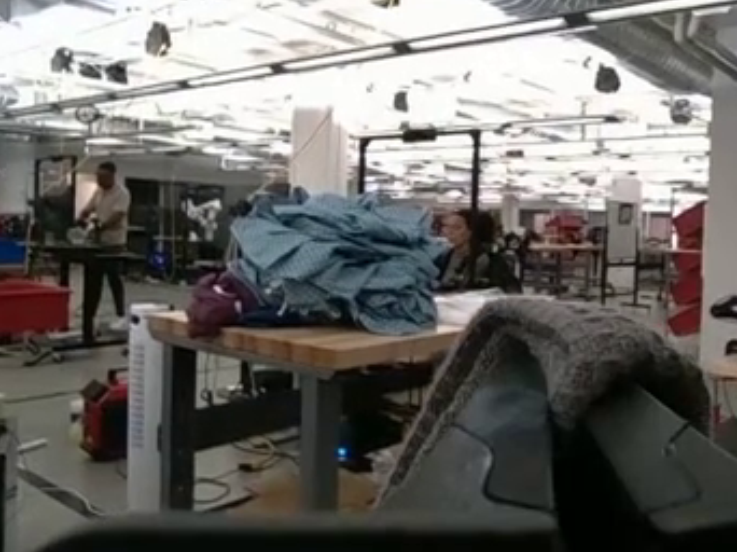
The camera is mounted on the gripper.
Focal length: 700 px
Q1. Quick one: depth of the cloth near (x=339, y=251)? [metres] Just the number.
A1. 1.760

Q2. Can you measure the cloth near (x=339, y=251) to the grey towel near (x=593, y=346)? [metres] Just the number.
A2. 1.702

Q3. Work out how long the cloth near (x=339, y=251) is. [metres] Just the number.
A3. 0.528

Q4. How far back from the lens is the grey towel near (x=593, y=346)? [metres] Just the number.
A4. 0.093

